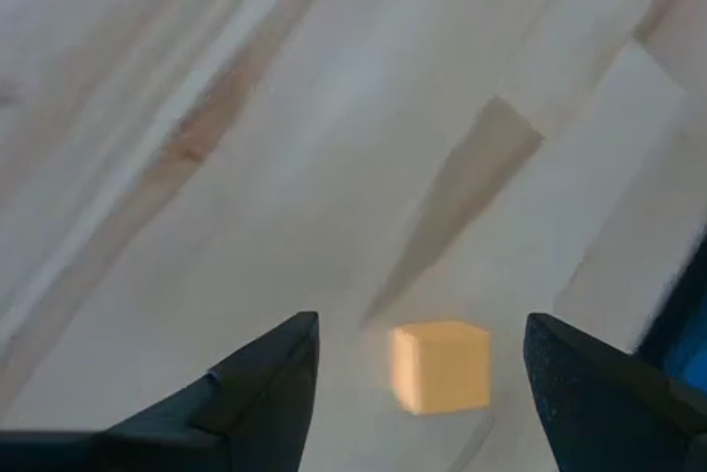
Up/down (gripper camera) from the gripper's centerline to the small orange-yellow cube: down
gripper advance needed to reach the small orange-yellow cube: 6.1 centimeters
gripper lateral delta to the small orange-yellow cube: 0.9 centimeters right
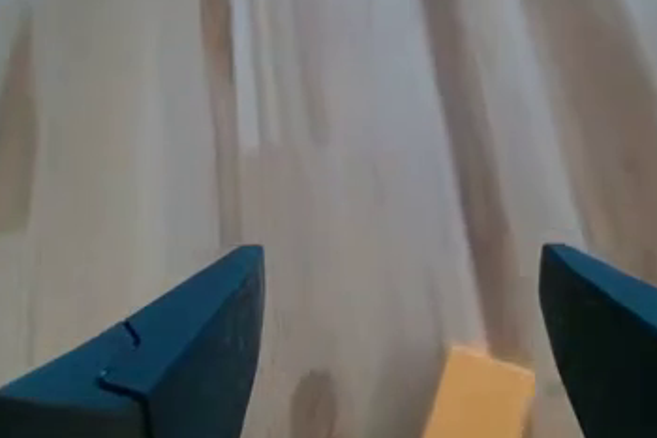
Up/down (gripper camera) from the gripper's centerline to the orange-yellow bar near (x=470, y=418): down
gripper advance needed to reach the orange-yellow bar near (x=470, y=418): 6.3 centimeters
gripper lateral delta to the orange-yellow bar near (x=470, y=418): 2.9 centimeters right
